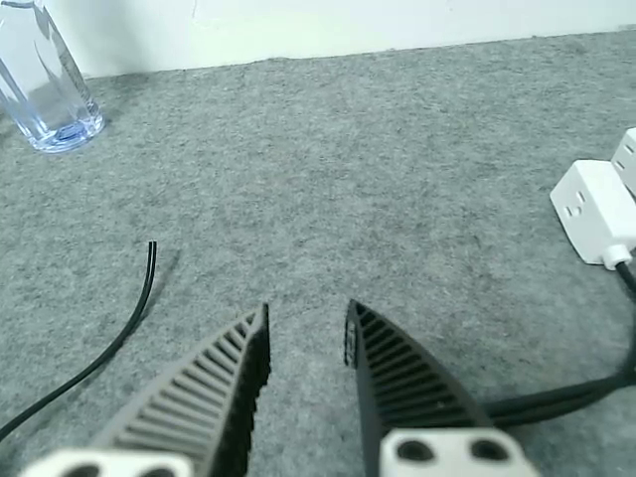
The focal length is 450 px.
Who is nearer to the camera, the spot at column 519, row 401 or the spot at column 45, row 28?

spot at column 519, row 401

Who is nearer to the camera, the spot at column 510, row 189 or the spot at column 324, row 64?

spot at column 510, row 189

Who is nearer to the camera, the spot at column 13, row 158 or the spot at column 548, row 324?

spot at column 548, row 324

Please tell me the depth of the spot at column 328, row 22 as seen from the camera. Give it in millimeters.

398

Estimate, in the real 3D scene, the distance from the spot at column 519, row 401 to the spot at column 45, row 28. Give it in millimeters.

380

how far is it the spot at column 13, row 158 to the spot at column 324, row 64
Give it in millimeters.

274

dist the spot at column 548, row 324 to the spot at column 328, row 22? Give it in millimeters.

314

